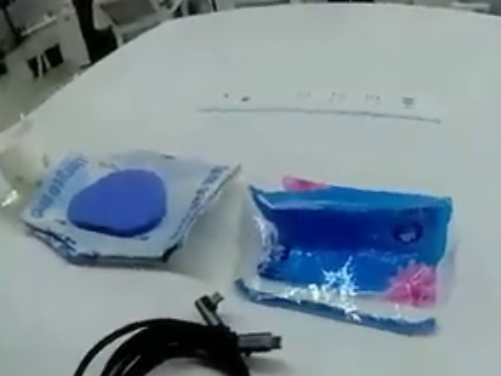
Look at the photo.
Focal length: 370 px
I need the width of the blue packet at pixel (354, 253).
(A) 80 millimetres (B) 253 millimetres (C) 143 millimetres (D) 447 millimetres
A
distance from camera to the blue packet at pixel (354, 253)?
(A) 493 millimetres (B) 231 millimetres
B
